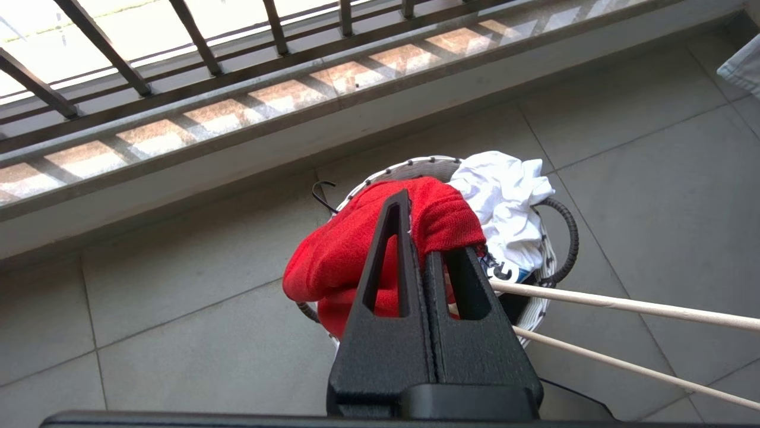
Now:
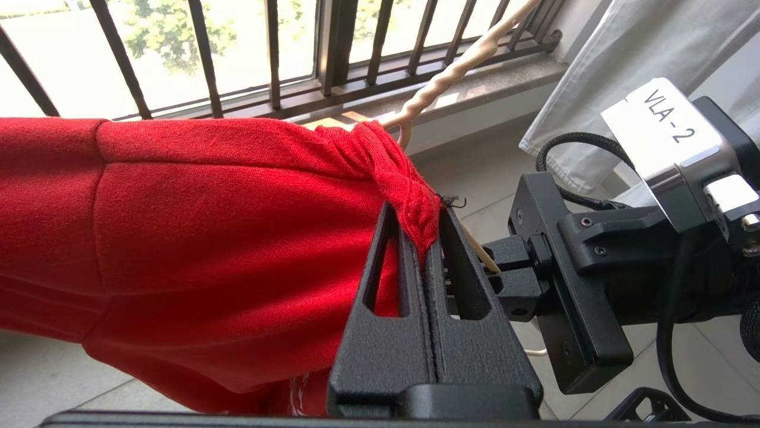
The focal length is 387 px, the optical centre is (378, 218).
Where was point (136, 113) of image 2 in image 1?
[263, 21]
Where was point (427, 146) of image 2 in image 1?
[570, 64]
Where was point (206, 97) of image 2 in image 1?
[334, 2]
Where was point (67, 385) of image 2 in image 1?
[206, 284]
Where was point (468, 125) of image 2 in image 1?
[628, 38]
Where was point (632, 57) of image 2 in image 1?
out of view
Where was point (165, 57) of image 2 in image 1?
out of view
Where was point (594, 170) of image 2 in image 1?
out of view
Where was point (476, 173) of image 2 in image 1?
[624, 100]
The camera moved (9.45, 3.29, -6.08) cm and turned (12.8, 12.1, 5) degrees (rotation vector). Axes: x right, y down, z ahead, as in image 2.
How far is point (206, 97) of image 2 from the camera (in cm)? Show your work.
In image 1: (334, 2)
Lens distortion: small
Corrected for the turn = (334, 2) rotated by (-12.8, -12.1, -5) degrees = (241, 105)
Disparity in x = 241 - 206 = 35 px
Pixels from centre = 241 - 378 = -137 px
Depth = (focal length * move right - pixels from centre * move ahead) / disparity = (387 * 9.45 - (-137) * (-6.08)) / 35 = (3657.15 - 832.96) / 35 = 2824.19 / 35 = 80.7 cm
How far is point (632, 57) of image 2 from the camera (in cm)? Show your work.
In image 1: out of view, so can't triangulate
Depth: about 64.6 cm
